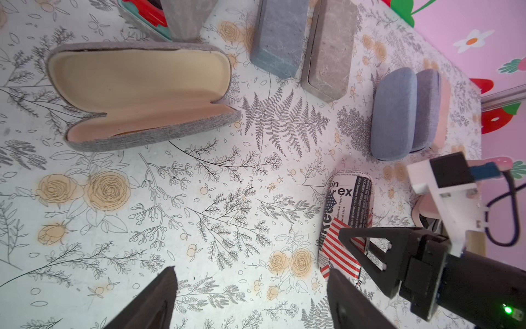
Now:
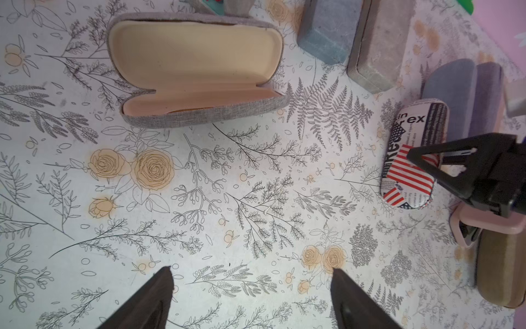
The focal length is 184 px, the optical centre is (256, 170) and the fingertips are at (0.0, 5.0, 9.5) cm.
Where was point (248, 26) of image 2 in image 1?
[192, 50]
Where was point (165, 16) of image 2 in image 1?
[105, 45]
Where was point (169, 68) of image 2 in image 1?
[120, 92]
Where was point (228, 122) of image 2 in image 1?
[185, 139]
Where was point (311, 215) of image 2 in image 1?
[275, 221]
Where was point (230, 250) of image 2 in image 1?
[194, 264]
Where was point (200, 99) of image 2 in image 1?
[152, 119]
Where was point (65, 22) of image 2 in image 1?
[8, 53]
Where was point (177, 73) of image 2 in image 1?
[128, 96]
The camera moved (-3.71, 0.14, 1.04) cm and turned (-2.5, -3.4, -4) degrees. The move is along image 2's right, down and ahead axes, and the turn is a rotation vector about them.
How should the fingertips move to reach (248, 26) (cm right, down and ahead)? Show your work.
Match in image 1: (192, 50)
Lens distortion: small
With the camera's turn undone = (192, 50) rotated by (2.5, 3.4, 4) degrees = (211, 37)
Parallax in x = 211 - 248 = -37 px
Pixels from centre = 211 - 256 = -45 px
Depth = (focal length × move right - pixels from centre × move ahead) / parallax = (184 × (-3.71) - (-45) × 1.04) / (-37) = (-682.64 - (-46.8)) / (-37) = -635.84 / (-37) = 17.2 cm
Right of the camera ≈ -0.7 cm
Down from the camera ≈ -12.6 cm
From the fingertips = (right, down, depth) - fingertips = (-0.7, -12.6, 17.2) - (0.0, 5.0, 9.5) = (-0.7, -17.6, 7.7) cm
If I closed now, would that point be between the fingertips? no
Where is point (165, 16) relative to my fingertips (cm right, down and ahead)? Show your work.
Match in image 1: (105, 45)
Lens distortion: small
With the camera's turn undone = (105, 45) rotated by (2.5, 3.4, 4) degrees = (127, 29)
Parallax in x = 127 - 165 = -38 px
Pixels from centre = 127 - 256 = -129 px
Depth = (focal length × move right - pixels from centre × move ahead) / parallax = (184 × (-3.71) - (-129) × 1.04) / (-38) = (-682.64 - (-134.16)) / (-38) = -548.48 / (-38) = 14.4 cm
Right of the camera ≈ -7.2 cm
Down from the camera ≈ -11.3 cm
From the fingertips = (right, down, depth) - fingertips = (-7.2, -11.3, 14.4) - (0.0, 5.0, 9.5) = (-7.2, -16.3, 4.9) cm
If I closed now, would that point be between the fingertips? no
